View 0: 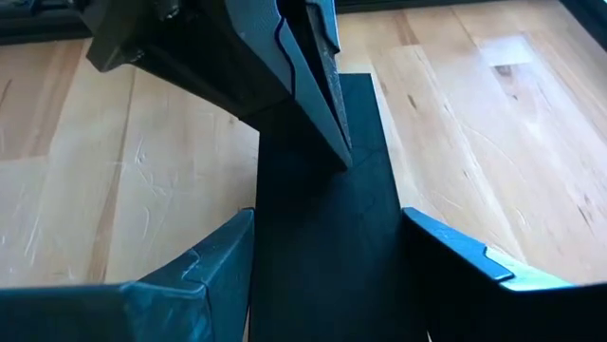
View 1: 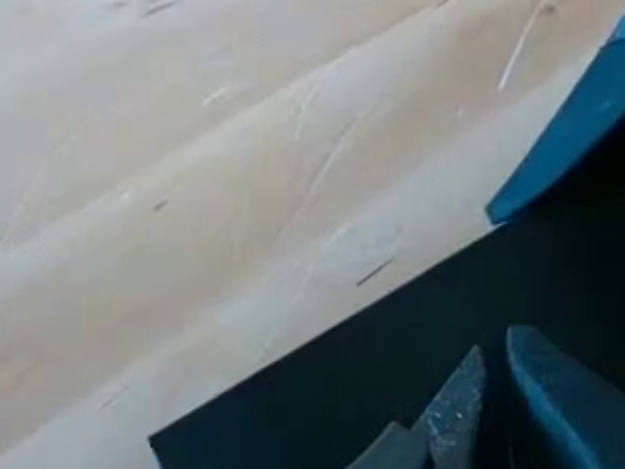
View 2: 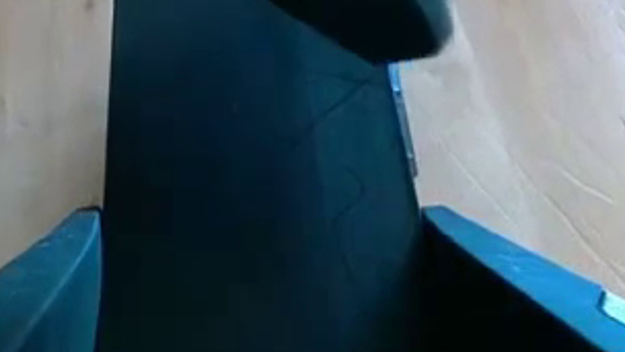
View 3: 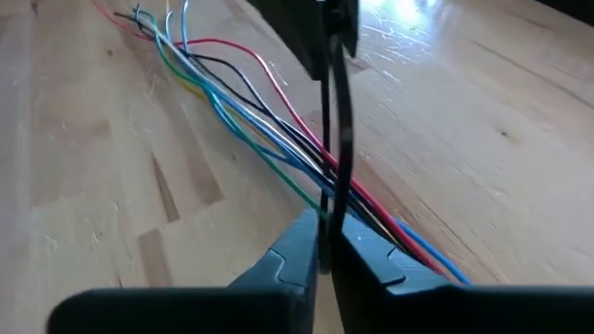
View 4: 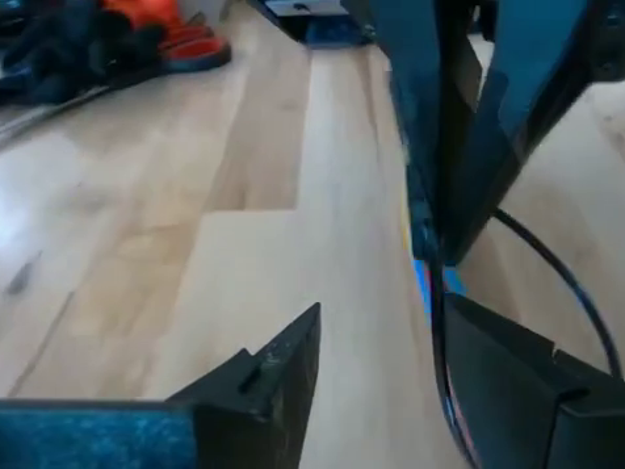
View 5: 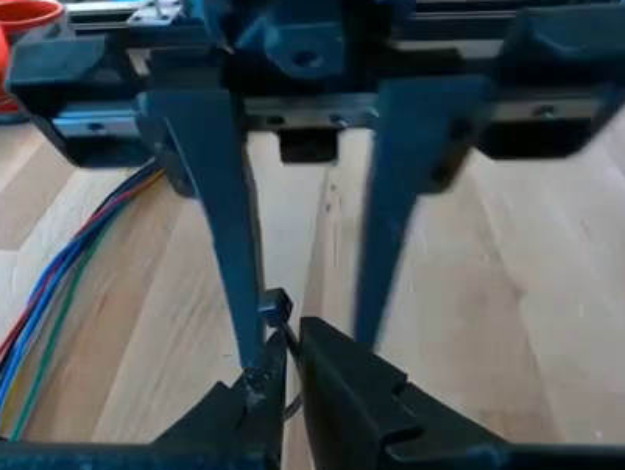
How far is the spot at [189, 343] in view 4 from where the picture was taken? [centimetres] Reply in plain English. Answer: From the lens, the spot at [189, 343] in view 4 is about 15.9 centimetres away.
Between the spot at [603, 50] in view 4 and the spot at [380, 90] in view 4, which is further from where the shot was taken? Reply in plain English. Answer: Of the spot at [380, 90] in view 4 and the spot at [603, 50] in view 4, the more distant from the viewpoint is the spot at [380, 90] in view 4.
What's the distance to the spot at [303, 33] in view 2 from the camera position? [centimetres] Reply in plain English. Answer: The spot at [303, 33] in view 2 is at a depth of 11.2 centimetres.
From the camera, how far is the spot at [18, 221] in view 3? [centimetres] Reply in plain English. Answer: The spot at [18, 221] in view 3 lies at roughly 15.0 centimetres from the camera.
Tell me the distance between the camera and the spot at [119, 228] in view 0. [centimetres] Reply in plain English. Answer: The spot at [119, 228] in view 0 sits 16.6 centimetres from the camera.
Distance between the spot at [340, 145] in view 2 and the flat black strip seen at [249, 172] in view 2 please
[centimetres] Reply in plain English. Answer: The direct distance between the spot at [340, 145] in view 2 and the flat black strip seen at [249, 172] in view 2 works out to 1.5 centimetres.
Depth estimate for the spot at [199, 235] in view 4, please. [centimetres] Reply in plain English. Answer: The camera is separated from the spot at [199, 235] in view 4 by 19.9 centimetres.
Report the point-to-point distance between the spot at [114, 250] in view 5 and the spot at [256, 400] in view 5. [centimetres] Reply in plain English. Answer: The distance of the spot at [114, 250] in view 5 from the spot at [256, 400] in view 5 is about 23.3 centimetres.
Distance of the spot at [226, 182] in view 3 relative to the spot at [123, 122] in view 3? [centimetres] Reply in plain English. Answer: The direct distance between the spot at [123, 122] in view 3 and the spot at [226, 182] in view 3 works out to 8.6 centimetres.
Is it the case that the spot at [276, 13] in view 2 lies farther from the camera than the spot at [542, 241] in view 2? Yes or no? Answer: no
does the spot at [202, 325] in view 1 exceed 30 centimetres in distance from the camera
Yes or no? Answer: no
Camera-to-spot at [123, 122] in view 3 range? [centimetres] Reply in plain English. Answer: In camera coordinates, the spot at [123, 122] in view 3 has a depth of 19.4 centimetres.
